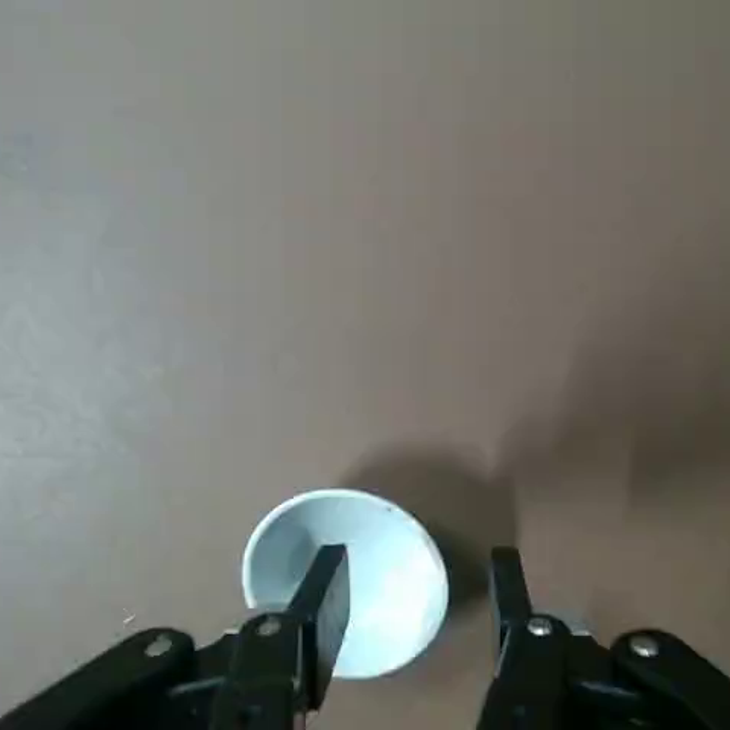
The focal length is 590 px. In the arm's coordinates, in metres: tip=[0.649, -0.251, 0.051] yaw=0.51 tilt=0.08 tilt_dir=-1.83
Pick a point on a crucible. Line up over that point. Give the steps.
Crucible: at (394, 587)
Spot straight below the gripper: (430, 531)
Gap right in the picture: about -0.012 m
Gap up in the picture: about -0.022 m
Picture right, in the arm's axes = (cos(yaw), sin(yaw)) = (cos(0.51), sin(0.51)) = (0.873, 0.488)
Picture up, in the arm's axes = (-sin(yaw), cos(yaw)) = (-0.488, 0.873)
Move = gap right * picture right + gap up * picture up = -0.012 * (0.873, 0.488) + (-0.022) * (-0.488, 0.873) = (0.000, -0.025) m
New position = tip + move = (0.649, -0.251) + (0.000, -0.025) = (0.649, -0.276) m
Distance to move = sqrt(0.000^2 + (-0.025)^2) = 0.025 m
Lined up already (within 0.02 m)? 0.025 >= 0.02, so no
